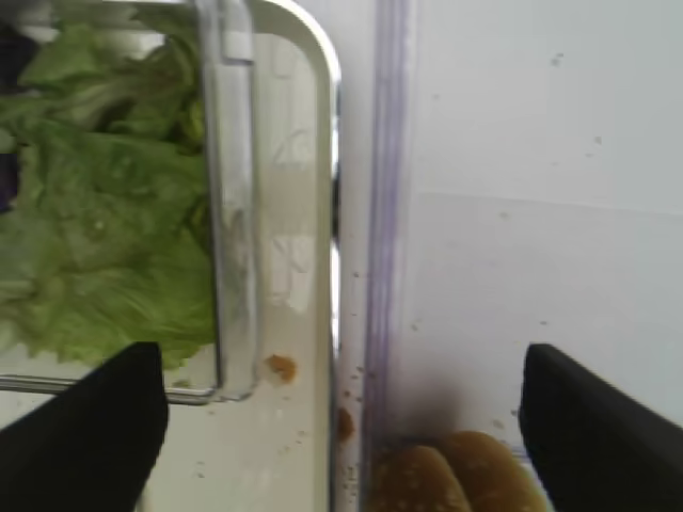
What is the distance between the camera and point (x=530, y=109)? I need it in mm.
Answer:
About 204 millimeters
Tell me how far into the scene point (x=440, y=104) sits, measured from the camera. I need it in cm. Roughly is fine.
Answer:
About 21 centimeters
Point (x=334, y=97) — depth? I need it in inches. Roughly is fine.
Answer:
About 8 inches
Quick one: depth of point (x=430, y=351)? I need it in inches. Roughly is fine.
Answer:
About 9 inches
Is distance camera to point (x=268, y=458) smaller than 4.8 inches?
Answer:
No
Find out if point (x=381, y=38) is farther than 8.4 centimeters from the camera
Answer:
Yes
